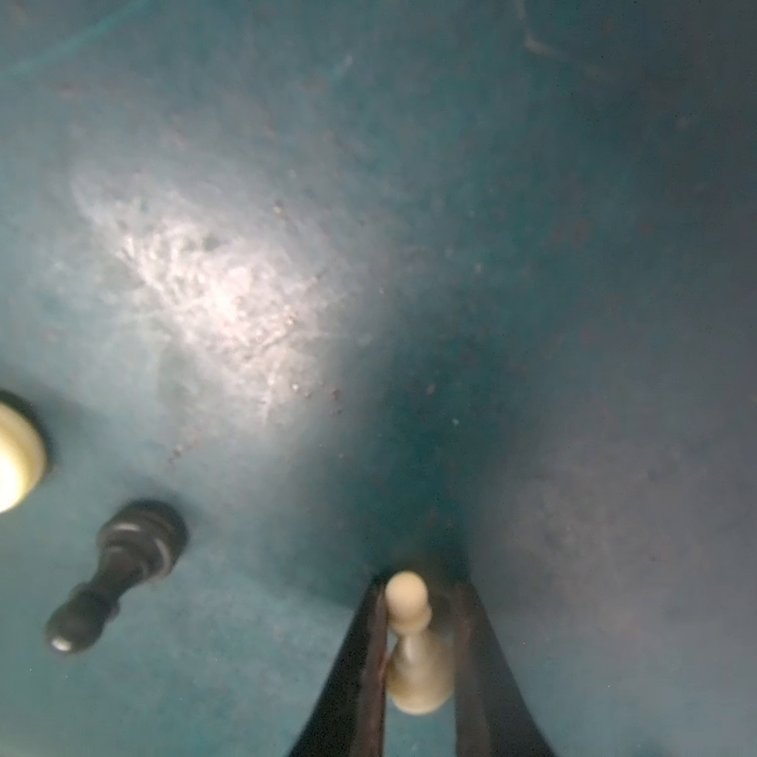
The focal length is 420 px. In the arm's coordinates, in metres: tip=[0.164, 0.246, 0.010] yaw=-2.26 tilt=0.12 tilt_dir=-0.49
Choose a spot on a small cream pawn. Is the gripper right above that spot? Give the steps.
Small cream pawn: at (410, 662)
Spot straight below the gripper: (407, 615)
Error right in the picture ≈ 0.000 m
Error up in the picture ≈ -0.010 m
Picture right, in the arm's axes = (cos(yaw), sin(yaw)) = (cos(-2.26), sin(-2.26)) = (-0.636, -0.772)
Picture up, in the arm's axes = (-sin(yaw), cos(yaw)) = (0.772, -0.636)
Move = error right * picture right + error up * picture up = 0.000 * (-0.636, -0.772) + (-0.010) * (0.772, -0.636) = (-0.008, 0.006) m
Target = tip + move = (0.164, 0.246) + (-0.008, 0.006) = (0.156, 0.252) m
Length of the move = sqrt((-0.008)^2 + 0.006^2) = 0.010 m
Lined up (within 0.02 m)? 0.010 < 0.02, so yes
